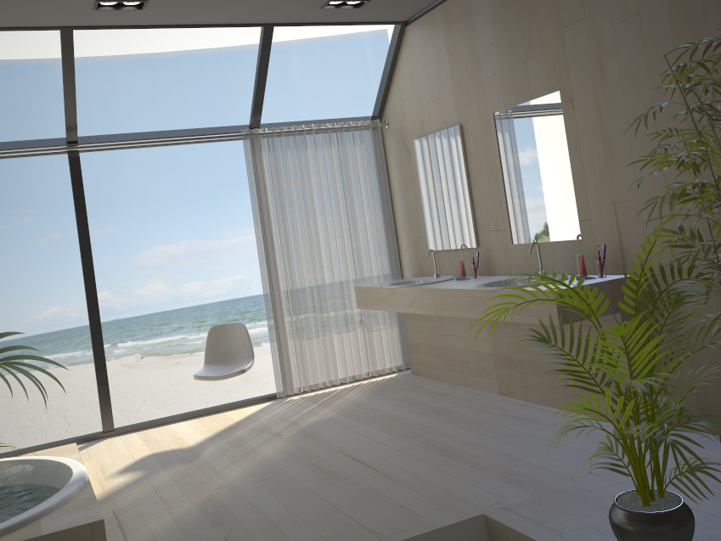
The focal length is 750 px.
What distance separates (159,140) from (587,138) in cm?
301

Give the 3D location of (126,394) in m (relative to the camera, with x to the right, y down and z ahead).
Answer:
(-4.73, 2.50, 15.29)

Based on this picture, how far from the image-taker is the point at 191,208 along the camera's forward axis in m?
15.6

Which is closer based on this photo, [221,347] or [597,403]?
[597,403]

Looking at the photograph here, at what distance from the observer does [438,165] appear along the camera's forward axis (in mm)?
5541

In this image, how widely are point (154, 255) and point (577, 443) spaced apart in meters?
12.8

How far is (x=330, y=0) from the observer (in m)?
4.88

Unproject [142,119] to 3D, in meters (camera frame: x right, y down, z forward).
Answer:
(-4.55, -3.15, 15.34)

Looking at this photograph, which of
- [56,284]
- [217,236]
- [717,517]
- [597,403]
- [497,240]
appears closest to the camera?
[597,403]

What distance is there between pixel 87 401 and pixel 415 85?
1170cm

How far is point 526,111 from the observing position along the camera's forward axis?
4.60 metres

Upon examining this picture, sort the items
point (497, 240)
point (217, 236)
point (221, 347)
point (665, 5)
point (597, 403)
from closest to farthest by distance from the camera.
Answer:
point (597, 403)
point (665, 5)
point (497, 240)
point (221, 347)
point (217, 236)

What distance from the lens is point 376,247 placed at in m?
6.19

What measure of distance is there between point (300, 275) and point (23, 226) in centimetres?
1062

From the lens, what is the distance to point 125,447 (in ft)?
16.5

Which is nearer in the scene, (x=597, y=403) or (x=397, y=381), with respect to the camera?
(x=597, y=403)

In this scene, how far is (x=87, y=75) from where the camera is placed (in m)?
15.0

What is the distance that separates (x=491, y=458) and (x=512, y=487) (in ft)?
1.44

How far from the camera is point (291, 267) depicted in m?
5.84

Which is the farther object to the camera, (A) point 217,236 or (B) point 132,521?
(A) point 217,236

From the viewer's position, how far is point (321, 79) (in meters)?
16.1

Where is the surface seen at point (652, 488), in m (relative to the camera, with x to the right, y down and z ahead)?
(0.94, 0.70, 2.52)

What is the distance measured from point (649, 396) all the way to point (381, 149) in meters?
4.26
